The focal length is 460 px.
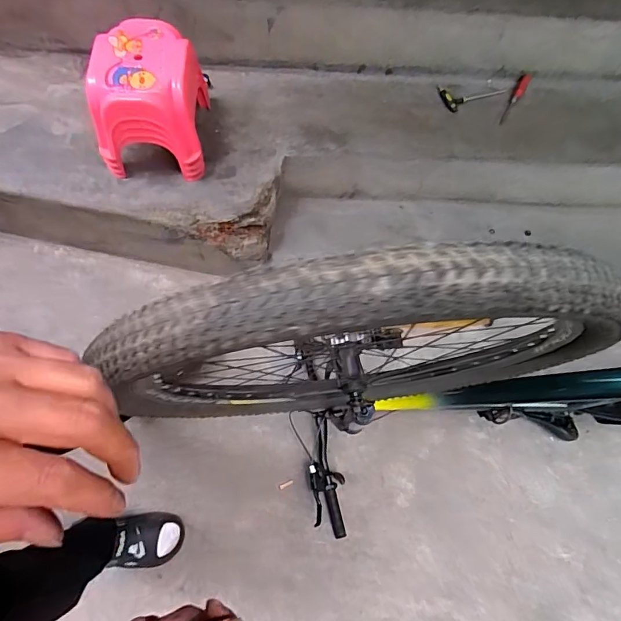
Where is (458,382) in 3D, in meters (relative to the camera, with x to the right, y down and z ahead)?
(0.269, 0.131, 0.830)

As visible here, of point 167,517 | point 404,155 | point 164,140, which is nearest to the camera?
point 164,140

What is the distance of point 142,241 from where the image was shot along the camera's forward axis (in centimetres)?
129.6

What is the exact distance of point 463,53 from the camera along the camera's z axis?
1322 millimetres

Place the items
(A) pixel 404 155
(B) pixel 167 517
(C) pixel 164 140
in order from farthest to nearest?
(A) pixel 404 155
(B) pixel 167 517
(C) pixel 164 140

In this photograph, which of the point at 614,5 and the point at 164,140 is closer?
the point at 164,140

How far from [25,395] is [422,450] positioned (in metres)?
1.218

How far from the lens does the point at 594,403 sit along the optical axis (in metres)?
1.052

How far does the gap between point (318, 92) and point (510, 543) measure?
136.5 centimetres

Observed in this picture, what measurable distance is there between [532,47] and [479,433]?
44.08 inches

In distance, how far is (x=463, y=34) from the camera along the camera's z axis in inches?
49.85

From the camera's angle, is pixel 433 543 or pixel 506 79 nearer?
pixel 433 543

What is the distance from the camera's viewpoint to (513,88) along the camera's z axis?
138.3 centimetres

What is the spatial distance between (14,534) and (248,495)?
3.494ft

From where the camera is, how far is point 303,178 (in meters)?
1.329

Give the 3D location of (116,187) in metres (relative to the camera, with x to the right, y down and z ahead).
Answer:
(-0.487, -0.307, 1.145)

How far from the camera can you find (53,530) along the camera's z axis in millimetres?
226

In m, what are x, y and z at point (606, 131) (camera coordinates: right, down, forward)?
(0.865, -0.522, 1.335)

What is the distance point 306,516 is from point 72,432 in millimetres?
1101

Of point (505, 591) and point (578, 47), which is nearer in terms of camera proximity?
point (505, 591)

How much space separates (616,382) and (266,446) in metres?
0.826

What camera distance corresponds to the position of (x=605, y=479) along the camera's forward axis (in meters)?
1.311

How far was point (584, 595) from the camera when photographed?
119.7cm
